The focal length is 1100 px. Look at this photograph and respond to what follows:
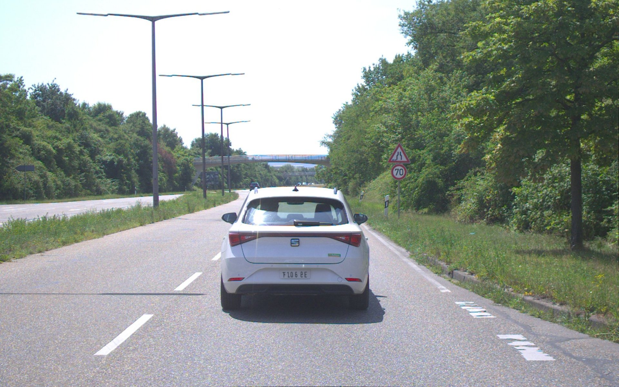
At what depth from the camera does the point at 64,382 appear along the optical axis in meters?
8.38

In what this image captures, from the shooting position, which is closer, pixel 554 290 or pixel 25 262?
pixel 554 290

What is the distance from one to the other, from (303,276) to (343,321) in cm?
74

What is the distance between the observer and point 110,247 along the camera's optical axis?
2565 cm

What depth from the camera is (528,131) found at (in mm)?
21985

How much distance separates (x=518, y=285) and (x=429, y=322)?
283 centimetres

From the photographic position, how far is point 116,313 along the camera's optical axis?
1275 centimetres

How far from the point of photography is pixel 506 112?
835 inches

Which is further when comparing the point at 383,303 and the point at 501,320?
the point at 383,303

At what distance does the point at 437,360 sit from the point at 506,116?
12418 mm

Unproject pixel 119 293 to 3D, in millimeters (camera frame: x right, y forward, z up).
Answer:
(-2582, 15142, -1418)

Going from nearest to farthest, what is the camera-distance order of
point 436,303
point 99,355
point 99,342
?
point 99,355 → point 99,342 → point 436,303

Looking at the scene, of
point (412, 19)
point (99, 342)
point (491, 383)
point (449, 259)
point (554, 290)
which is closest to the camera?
point (491, 383)

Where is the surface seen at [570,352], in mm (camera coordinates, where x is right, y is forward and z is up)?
(2431, 10208, -1489)

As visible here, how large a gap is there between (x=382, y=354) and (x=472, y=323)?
238 centimetres

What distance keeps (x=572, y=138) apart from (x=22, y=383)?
15427 millimetres

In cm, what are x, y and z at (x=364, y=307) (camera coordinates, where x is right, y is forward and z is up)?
(62, 1218, -129)

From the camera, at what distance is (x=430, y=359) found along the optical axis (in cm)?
971

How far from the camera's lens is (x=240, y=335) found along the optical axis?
11.3m

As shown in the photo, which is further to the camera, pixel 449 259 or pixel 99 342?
pixel 449 259

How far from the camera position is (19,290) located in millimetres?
15496

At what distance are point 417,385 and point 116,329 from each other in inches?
162

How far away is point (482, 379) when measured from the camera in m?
8.58
